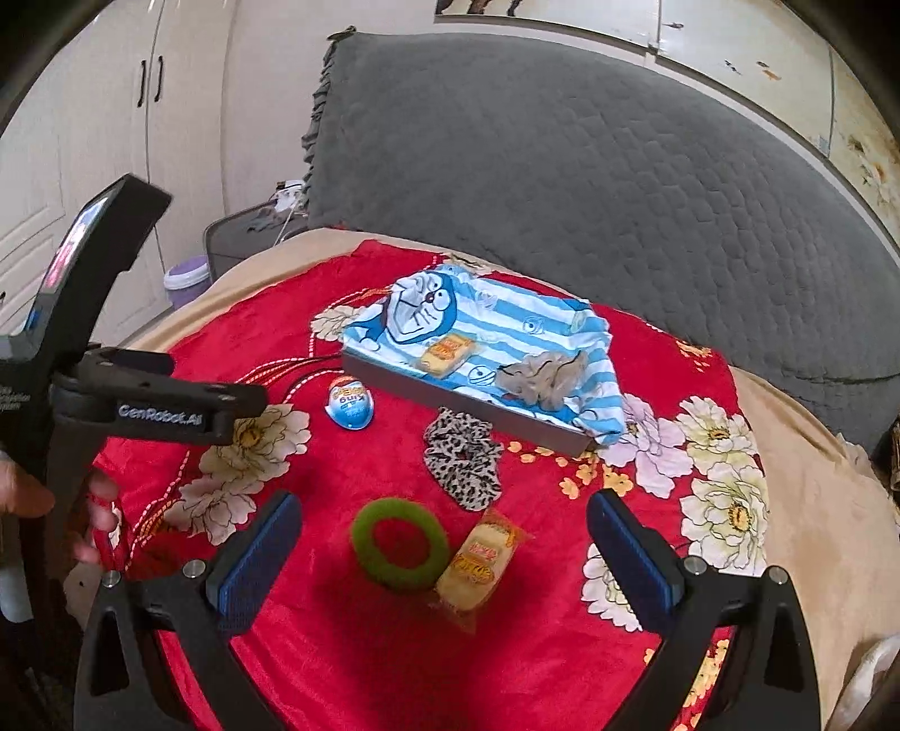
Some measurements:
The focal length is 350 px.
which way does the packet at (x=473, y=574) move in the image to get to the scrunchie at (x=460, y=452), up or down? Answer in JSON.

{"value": "up"}

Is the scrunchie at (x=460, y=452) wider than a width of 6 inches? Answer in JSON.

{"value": false}

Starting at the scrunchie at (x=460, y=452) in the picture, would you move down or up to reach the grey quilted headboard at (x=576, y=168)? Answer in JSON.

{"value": "up"}

